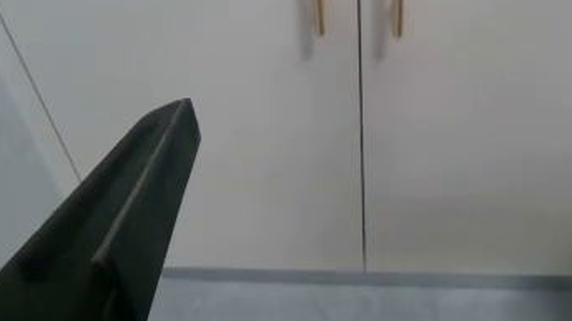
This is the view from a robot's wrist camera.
Input: Pixel (238, 193) nearer to the lens than pixel (72, 27)?
Output: No.
Input: What's the z-distance of the cabinet doors at (346, 32) from the camera (centimeters)? Number only.
Output: 59.6
Input: Camera-to-pixel (291, 37) range (centimeters)? Number only.
Output: 61.2
Input: How far would I have to move to get from pixel (423, 188) to the cabinet doors at (346, 32) in a straight line (centimeters)? Number only.
Output: 27.7
Input: How far is pixel (72, 27) to pixel (228, 278) (centimeters)? Number only.
Output: 58.8
Input: How far does pixel (228, 278) lie from the point of view of this shot (centimeters)? Number only.
Output: 107.4
Input: i need the depth for pixel (423, 188)
Use centimeters. Number only.
Output: 75.7
